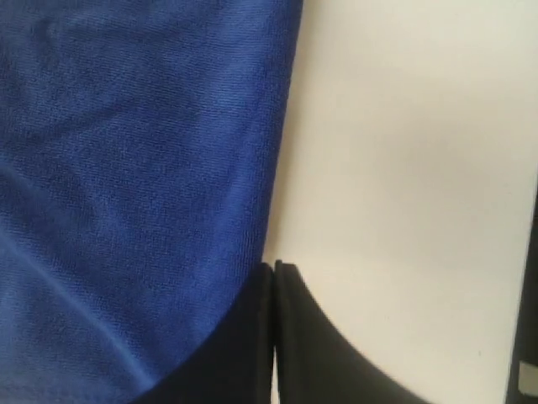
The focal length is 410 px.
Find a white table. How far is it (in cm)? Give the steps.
Pixel: (403, 151)
Endpoints: (279, 171), (532, 208)
Size in the image = sqrt((532 - 279)^2 + (208 - 171)^2) = 256 px
Physical size ≈ 11.9 cm
Distance = focal length * physical size / size in the image = 410 * 11.9 / 256 = 19.1 cm
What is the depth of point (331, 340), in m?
0.078
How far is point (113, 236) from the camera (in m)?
0.181
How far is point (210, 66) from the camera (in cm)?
18.8
